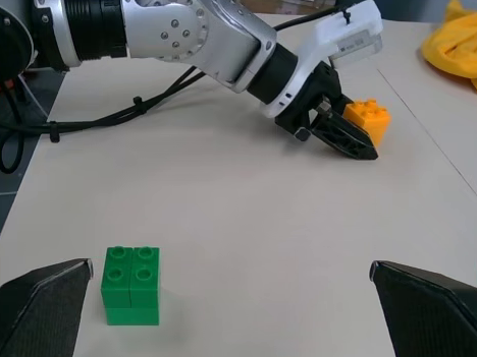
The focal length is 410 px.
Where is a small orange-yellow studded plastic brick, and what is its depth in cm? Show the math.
Pixel: (368, 115)
Endpoints: (353, 102), (385, 131)
Span in pixels = √((385 − 353)² + (131 − 102)²) = 43 px
Real span ≈ 4.1 cm
Depth = focal length × real span / span in pixels = 410 × 4.1 / 43 = 39.1 cm
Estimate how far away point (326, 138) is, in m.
0.358
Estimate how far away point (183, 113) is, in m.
0.407
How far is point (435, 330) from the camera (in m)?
0.075
